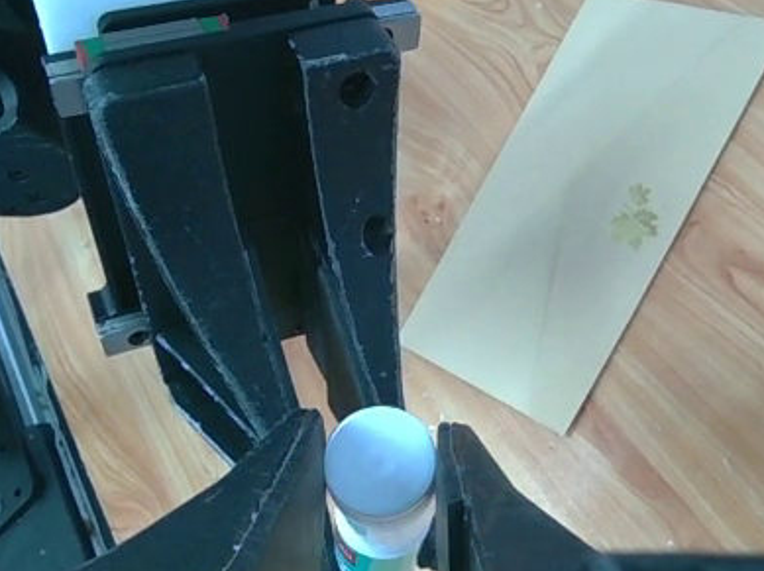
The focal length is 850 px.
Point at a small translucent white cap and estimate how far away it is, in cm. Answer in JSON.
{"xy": [378, 456], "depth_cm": 14.2}
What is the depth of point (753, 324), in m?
0.364
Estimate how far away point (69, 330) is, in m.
0.588
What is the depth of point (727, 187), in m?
0.388
